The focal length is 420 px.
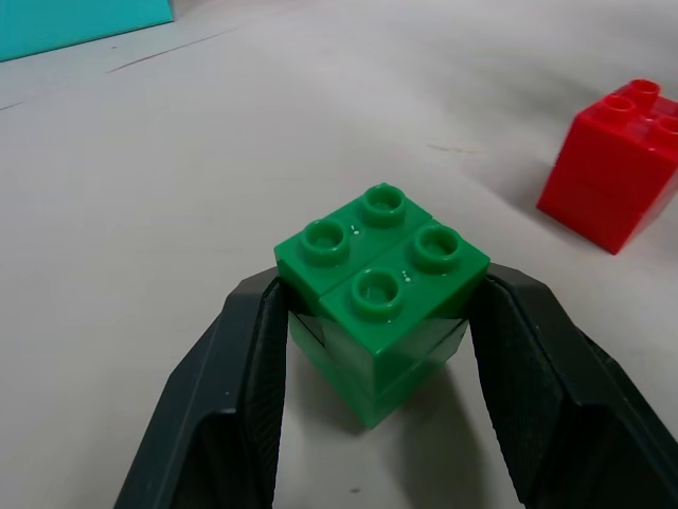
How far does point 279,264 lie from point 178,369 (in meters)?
0.032

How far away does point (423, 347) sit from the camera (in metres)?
0.085

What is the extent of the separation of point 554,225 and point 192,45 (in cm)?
24.3

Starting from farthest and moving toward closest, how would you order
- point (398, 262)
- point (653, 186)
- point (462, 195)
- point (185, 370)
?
point (462, 195) > point (653, 186) > point (398, 262) > point (185, 370)

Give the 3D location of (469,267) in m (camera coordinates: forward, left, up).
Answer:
(0.083, -0.026, -0.002)

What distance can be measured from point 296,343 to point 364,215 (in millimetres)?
39

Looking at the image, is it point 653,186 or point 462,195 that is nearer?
point 653,186

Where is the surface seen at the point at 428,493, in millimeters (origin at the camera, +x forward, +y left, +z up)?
(89, -19, -51)

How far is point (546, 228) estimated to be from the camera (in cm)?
14.7

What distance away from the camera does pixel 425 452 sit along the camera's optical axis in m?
0.094

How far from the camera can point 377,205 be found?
3.79 inches

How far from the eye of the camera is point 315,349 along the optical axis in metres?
0.098

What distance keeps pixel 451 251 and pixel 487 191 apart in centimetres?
8.5

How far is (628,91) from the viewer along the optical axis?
13.0 cm

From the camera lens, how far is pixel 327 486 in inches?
3.61

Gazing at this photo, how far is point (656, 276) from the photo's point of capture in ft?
0.435

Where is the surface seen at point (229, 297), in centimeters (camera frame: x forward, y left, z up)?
(8.3, 2.2, -0.8)

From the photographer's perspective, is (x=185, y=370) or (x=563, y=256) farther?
(x=563, y=256)

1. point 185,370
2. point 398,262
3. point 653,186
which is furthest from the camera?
point 653,186

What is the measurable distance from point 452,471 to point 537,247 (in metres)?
0.083

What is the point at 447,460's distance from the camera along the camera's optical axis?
9.2 cm

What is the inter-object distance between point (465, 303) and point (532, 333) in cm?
2.2

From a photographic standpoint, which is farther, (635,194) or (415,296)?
(635,194)
